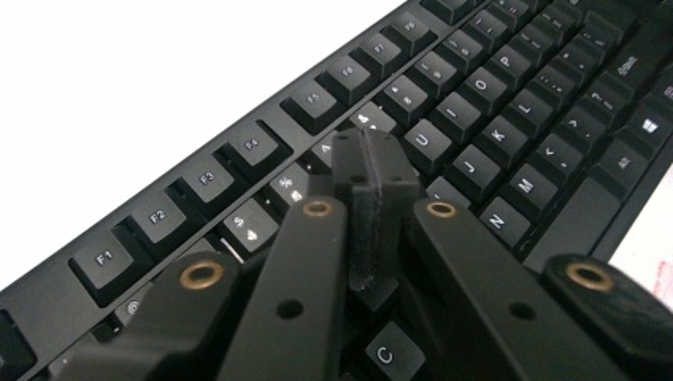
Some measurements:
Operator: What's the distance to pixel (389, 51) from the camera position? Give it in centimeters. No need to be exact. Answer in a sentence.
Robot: The estimated depth of pixel (389, 51) from the camera is 14 cm.
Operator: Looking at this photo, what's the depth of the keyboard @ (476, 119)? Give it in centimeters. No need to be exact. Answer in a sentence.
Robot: The keyboard @ (476, 119) lies at roughly 13 cm from the camera.
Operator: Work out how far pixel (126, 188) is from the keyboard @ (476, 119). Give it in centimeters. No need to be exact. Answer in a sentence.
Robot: Between pixel (126, 188) and the keyboard @ (476, 119), the distance is 14 cm.
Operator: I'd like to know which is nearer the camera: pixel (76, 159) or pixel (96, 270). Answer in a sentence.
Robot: Between pixel (76, 159) and pixel (96, 270), the one more in the foreground is pixel (96, 270).
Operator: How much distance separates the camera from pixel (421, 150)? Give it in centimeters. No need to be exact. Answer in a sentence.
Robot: From the viewpoint of this photo, pixel (421, 150) is 12 cm away.
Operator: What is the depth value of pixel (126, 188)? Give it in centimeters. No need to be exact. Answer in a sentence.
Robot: The z-distance from the camera to pixel (126, 188) is 13 cm.
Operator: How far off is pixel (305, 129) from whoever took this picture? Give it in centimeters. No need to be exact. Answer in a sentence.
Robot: The range from the camera to pixel (305, 129) is 13 cm.
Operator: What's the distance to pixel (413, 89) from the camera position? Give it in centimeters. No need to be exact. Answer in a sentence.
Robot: The camera's distance to pixel (413, 89) comes out to 13 cm.
